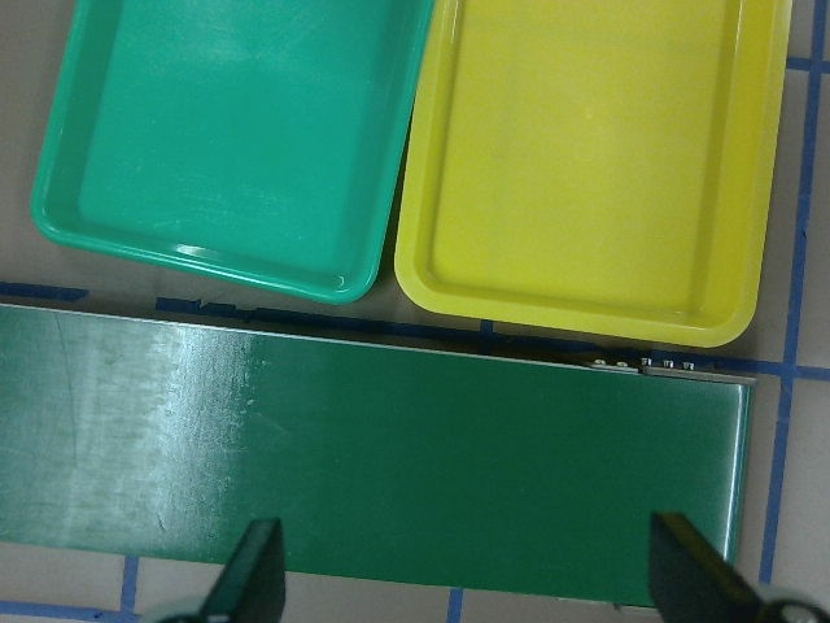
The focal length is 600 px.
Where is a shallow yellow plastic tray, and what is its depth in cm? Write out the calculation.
Location: (592, 143)
Opposite edges: (411, 133), (771, 176)
Apparent size = √((771 - 411)² + (176 - 133)²) = 363 px
True size ≈ 25.9 cm
Distance = focal length × true size / apparent size = 600 × 25.9 / 363 = 42.8 cm
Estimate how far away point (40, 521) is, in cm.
37.8
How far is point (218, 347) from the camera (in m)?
0.383
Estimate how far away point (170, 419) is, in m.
0.381
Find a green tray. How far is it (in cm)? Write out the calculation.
Location: (226, 136)
Opposite edges: (59, 83), (400, 155)
Apparent size = √((400 - 59)² + (155 - 83)²) = 349 px
True size ≈ 24.7 cm
Distance = focal length × true size / apparent size = 600 × 24.7 / 349 = 42.5 cm
